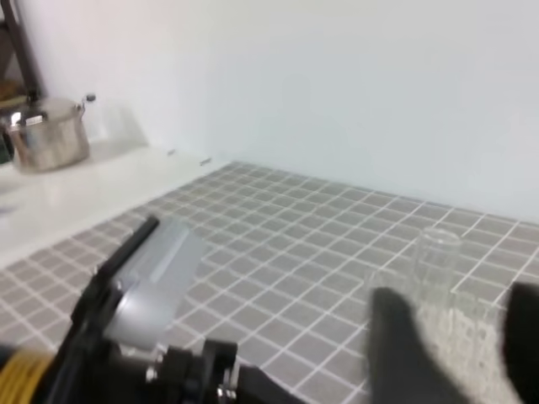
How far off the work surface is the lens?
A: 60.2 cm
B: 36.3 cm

B

